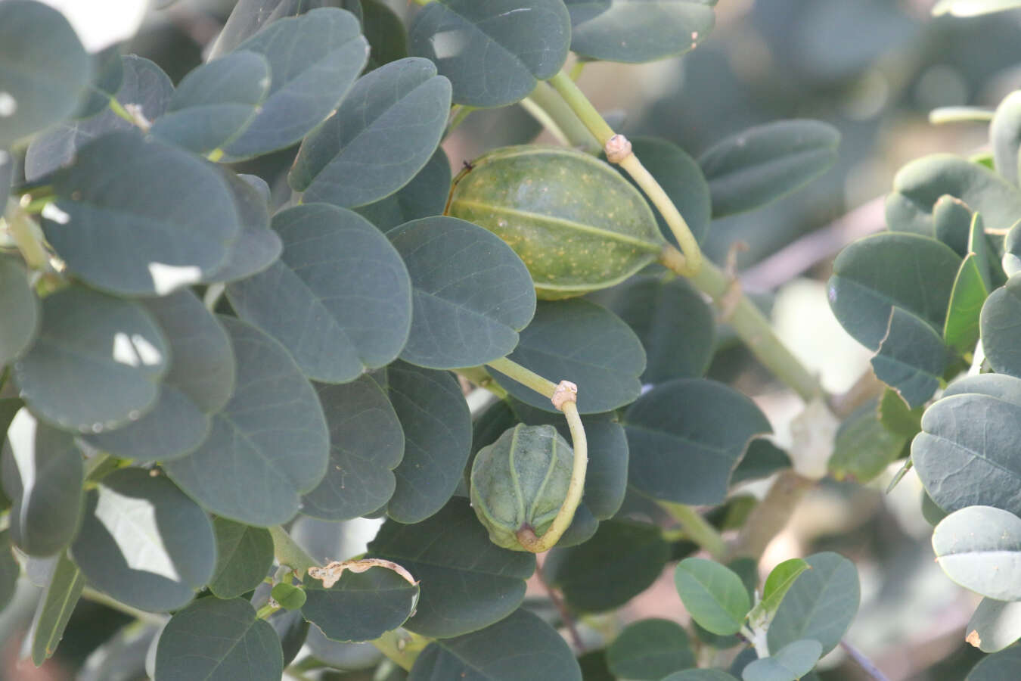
* **true width of the green fruit at (560, 216):** 0.03m
* **the unripe green berry at (521, 482) width:** 0.02m
* **viewer distance to the unripe green berry at (521, 482):** 0.26m
* **far object the dark green leaf at (259, 438) vs the green fruit at (560, 216):** The green fruit
